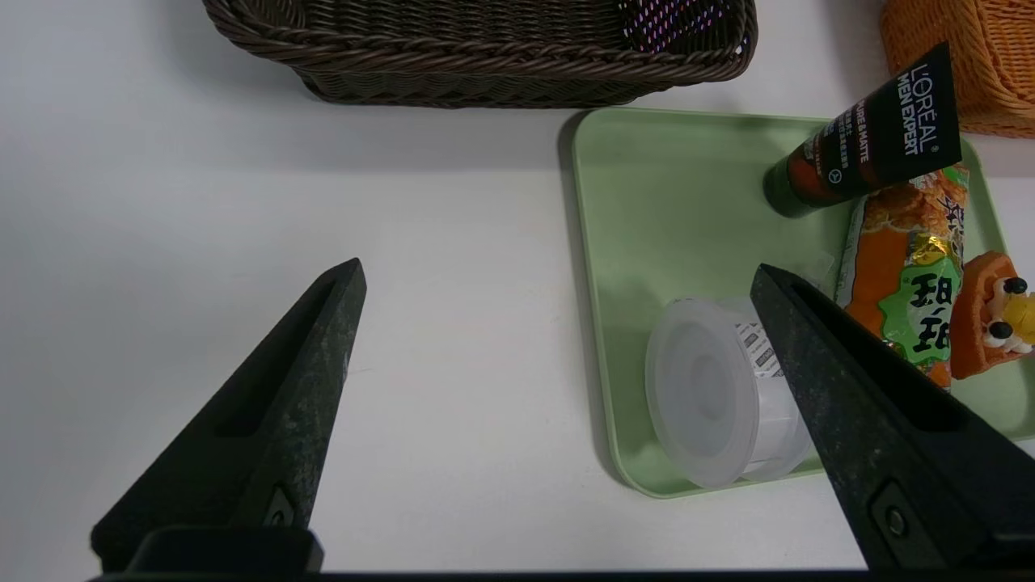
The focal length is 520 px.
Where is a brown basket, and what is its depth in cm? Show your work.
Pixel: (440, 53)
Edge pixels: (252, 53), (752, 53)
Size in pixels = 752 - 252 = 500 px
Real size: about 26.9 cm
Distance from the camera = focal length * real size / size in pixels = 520 * 26.9 / 500 = 28.0 cm
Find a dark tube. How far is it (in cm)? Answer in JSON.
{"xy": [889, 140], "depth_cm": 31.4}
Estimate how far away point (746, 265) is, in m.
0.39
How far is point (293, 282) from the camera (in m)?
0.31
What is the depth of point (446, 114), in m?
0.36
